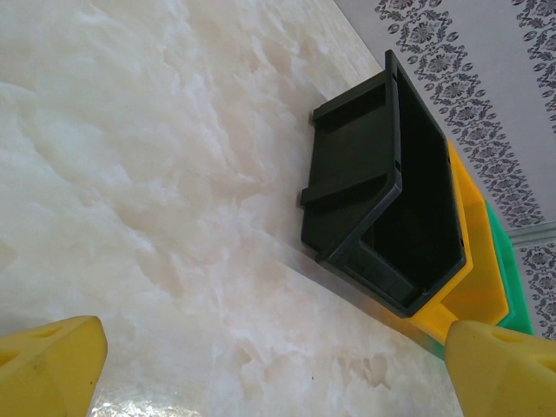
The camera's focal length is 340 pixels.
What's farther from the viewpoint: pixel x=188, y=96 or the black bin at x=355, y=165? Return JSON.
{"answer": "black bin at x=355, y=165"}
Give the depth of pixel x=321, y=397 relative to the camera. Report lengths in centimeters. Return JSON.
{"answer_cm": 22.0}
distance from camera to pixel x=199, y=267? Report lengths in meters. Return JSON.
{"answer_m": 0.179}
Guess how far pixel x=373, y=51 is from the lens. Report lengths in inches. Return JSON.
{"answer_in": 19.5}
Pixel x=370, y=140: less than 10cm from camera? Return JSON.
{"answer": false}
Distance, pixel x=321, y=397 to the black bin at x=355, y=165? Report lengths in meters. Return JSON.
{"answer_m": 0.156}
